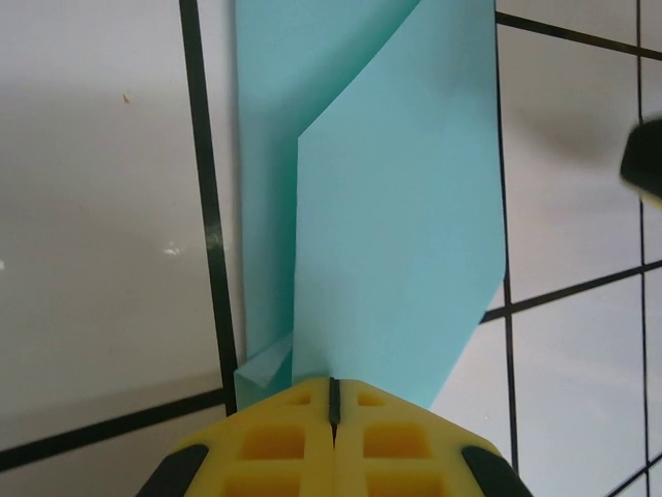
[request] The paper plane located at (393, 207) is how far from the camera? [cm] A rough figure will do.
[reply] approx. 12 cm
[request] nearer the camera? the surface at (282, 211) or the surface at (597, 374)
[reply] the surface at (282, 211)
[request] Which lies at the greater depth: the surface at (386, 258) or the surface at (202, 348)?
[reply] the surface at (386, 258)
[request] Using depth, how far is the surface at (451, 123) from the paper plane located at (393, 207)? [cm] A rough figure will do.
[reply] approx. 4 cm
